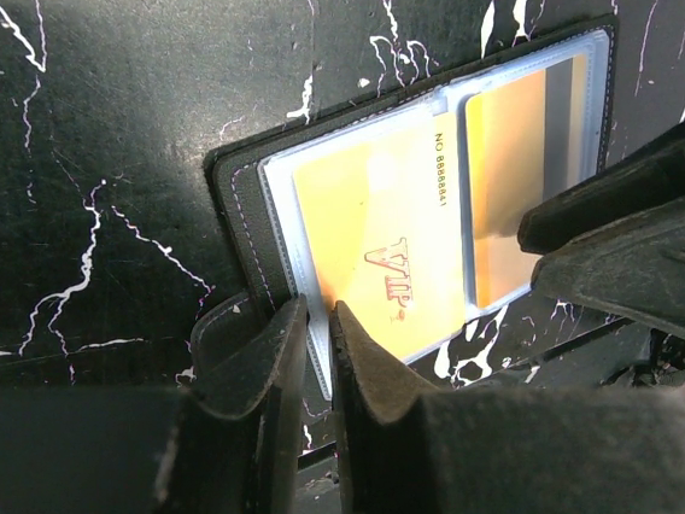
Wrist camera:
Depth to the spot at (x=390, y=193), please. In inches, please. 5.8 inches.
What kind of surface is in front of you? It is a black surface with white, marble-like veins.
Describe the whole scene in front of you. An open black holder with light stitching lies on a dark, white-veined surface, with gold cards in its clear sleeves. One card shows red lettering and a printed number, and another has a dark stripe. Your dark gripper fingers reach in from the bottom of the view, and more dark finger-like parts come in from the right.
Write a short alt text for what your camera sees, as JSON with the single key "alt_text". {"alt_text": "Dark gripper fingers at an open black card holder with gold cards in clear sleeves"}
